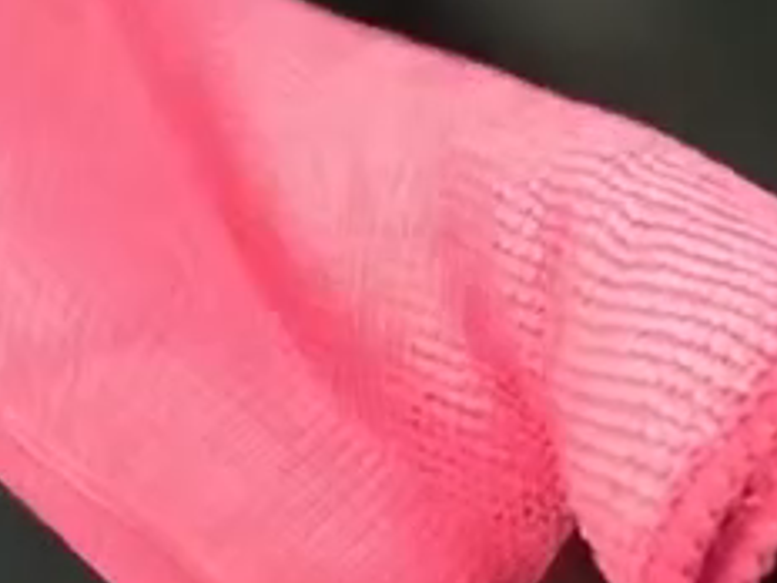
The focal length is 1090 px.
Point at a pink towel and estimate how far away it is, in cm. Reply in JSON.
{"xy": [349, 323], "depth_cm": 12.8}
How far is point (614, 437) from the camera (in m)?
0.10
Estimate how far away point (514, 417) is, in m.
0.12
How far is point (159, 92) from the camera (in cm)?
14.8
